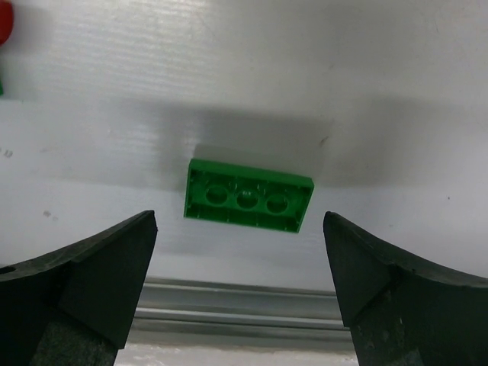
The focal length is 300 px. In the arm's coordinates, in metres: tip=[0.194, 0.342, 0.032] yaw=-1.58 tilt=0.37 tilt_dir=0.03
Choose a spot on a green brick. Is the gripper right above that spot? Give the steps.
Green brick: at (229, 194)
Where the gripper would land: (240, 207)
Gap right in the image ≈ -0.005 m
Gap up in the image ≈ 0.008 m
Image right, in the arm's axes = (cos(yaw), sin(yaw)) = (cos(-1.58), sin(-1.58)) = (-0.009, -1.000)
Image up, in the arm's axes = (-sin(yaw), cos(yaw)) = (1.000, -0.009)
Move = gap right · image right + gap up · image up = -0.005 · (-0.009, -1.000) + 0.008 · (1.000, -0.009) = (0.008, 0.005) m
Goal = tip + move = (0.194, 0.342) + (0.008, 0.005) = (0.202, 0.347) m
Length of the move = √(0.008² + 0.005²) = 0.009 m
Lined up (within 0.02 m)? 0.009 < 0.02, so yes
